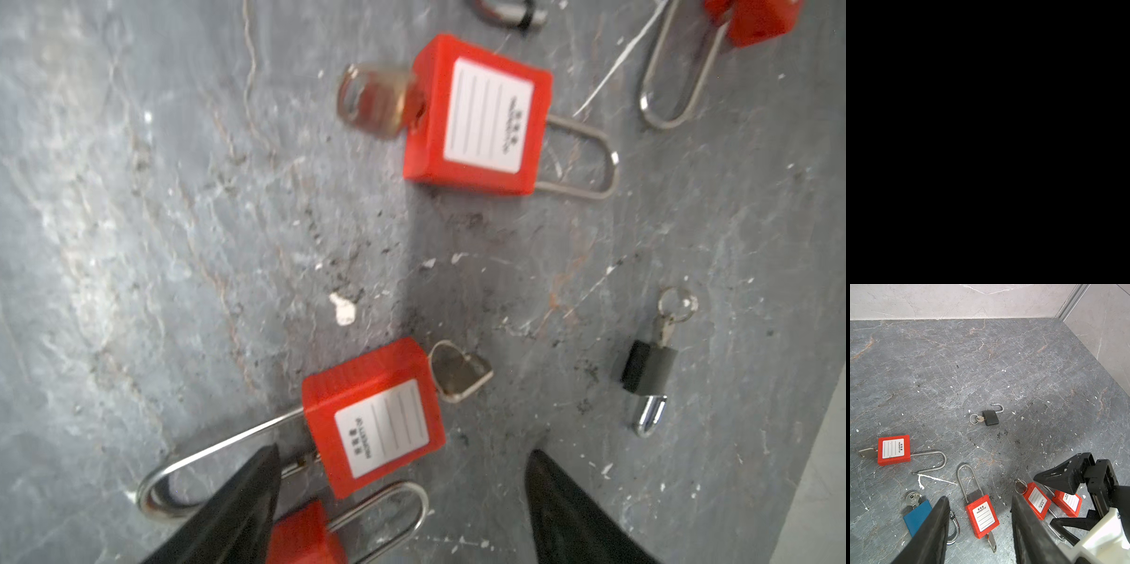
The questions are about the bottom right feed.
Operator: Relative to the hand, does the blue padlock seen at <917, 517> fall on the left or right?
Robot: left
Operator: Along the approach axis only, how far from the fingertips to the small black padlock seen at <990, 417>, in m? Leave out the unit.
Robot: 0.24
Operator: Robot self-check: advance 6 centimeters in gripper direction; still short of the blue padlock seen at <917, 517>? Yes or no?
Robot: Yes
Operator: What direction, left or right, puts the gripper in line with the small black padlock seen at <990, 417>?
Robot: right
